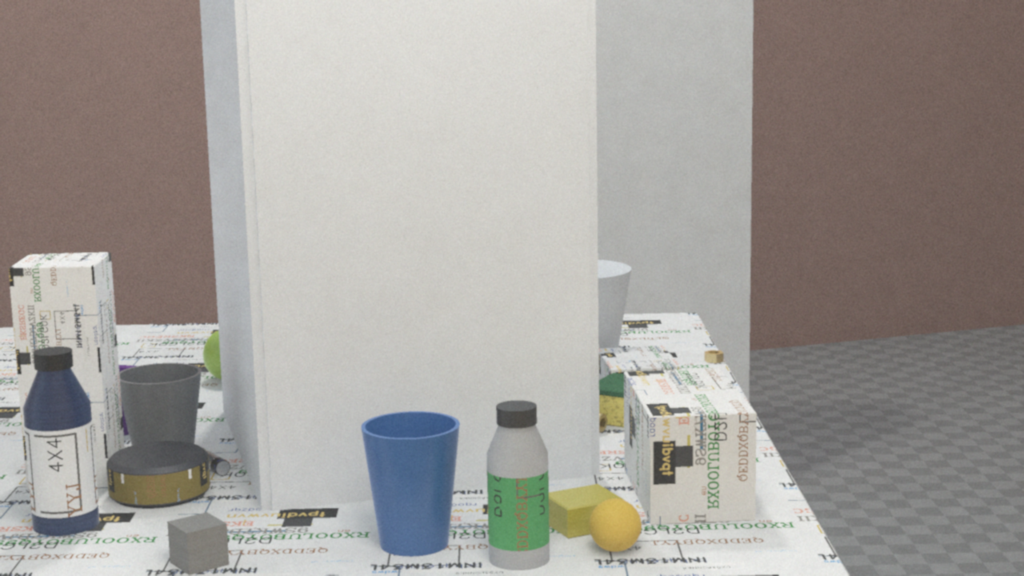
The distance from the camera to the can near (158, 474) is 1.3 metres.
The bottle near (518, 490) appears at a camera distance of 1.2 metres.
The estimated distance from the spot at (298, 238) to the can near (158, 474) is 0.2 metres.
In camera coordinates, the cup near (412, 479) has a depth of 1.2 metres.
